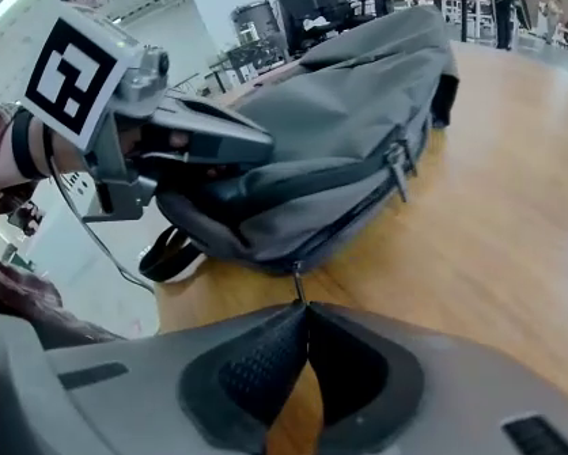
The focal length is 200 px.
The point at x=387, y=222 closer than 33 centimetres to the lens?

Yes

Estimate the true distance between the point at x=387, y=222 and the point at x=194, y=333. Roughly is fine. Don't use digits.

Fifteen centimetres

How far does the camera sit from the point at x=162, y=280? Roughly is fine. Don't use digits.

Twenty-one centimetres

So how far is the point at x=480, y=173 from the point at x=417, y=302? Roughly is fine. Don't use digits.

Fourteen centimetres

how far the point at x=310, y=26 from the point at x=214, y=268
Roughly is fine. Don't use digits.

Three hundred forty-one centimetres

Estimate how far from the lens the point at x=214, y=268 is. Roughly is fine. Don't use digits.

Twenty centimetres

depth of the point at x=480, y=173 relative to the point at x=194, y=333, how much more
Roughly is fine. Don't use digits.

Six centimetres

